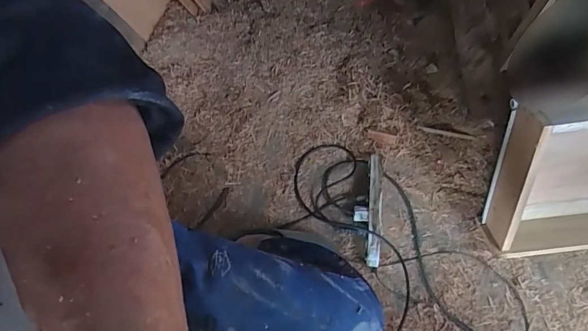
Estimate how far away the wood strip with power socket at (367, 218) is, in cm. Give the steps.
Edge pixels: (373, 153), (368, 267)
Actual size ≈ 26.9 cm
Size in the image = √((373 - 368)² + (267 - 153)²) = 114 px
Focal length ≈ 420 px
Distance = focal length · actual size / size in the image = 420 · 26.9 / 114 = 99.1 cm
